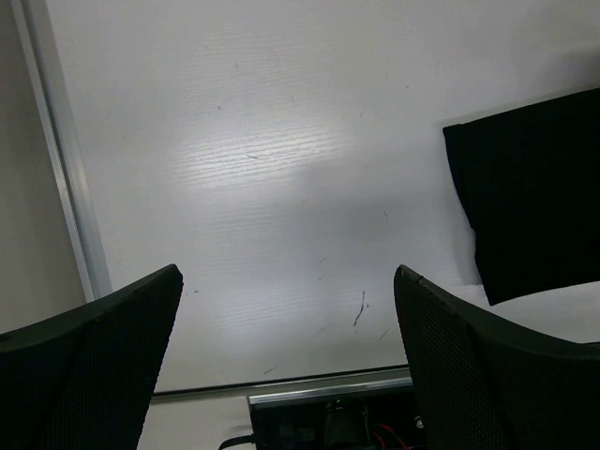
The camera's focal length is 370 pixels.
[request] The spot at column 419, row 318 and the spot at column 517, row 310: which is further from the camera?
[reply] the spot at column 517, row 310
[request] What is the depth value of the spot at column 481, row 290?
[reply] approx. 388mm
[request] camera to the spot at column 405, row 217 distance pls
[reply] approx. 377mm
